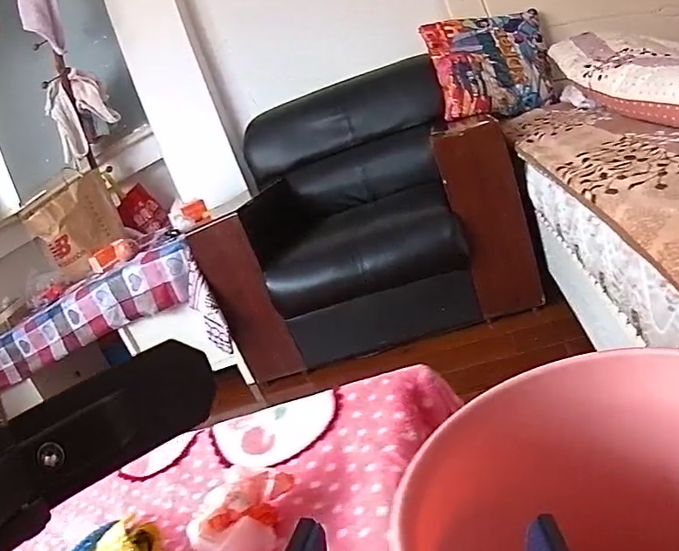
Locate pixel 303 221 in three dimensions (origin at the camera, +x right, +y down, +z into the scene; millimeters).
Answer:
(-125, -188, 1834)

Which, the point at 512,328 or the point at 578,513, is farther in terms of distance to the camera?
the point at 512,328

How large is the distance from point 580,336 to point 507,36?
102.9 cm

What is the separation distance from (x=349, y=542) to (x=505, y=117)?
1601 millimetres

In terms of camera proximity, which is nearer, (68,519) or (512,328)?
(68,519)

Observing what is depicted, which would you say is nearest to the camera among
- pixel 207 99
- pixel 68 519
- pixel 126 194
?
pixel 68 519

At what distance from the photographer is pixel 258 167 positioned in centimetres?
194.6

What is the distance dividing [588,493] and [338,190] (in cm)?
156.6

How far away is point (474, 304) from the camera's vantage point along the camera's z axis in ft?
4.688

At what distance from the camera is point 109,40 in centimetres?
197.7

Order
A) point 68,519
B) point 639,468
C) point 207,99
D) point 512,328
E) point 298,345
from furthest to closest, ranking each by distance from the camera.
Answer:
point 207,99 → point 298,345 → point 512,328 → point 68,519 → point 639,468

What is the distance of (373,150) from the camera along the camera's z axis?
1.786m

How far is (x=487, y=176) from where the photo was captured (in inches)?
51.62

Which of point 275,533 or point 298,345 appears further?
point 298,345

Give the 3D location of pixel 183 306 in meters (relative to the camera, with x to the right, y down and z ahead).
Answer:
(-0.481, 0.079, 1.615)

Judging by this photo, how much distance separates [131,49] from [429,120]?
122.8 centimetres

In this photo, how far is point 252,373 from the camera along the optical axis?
163.4 centimetres

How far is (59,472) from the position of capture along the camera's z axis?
85 millimetres

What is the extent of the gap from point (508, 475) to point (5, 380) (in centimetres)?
208.1

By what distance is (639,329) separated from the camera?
2.096 feet

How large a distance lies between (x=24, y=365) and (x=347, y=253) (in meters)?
1.296

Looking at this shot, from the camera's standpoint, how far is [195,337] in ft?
5.423

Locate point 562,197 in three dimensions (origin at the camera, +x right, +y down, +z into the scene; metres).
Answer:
(0.405, -0.159, 0.939)
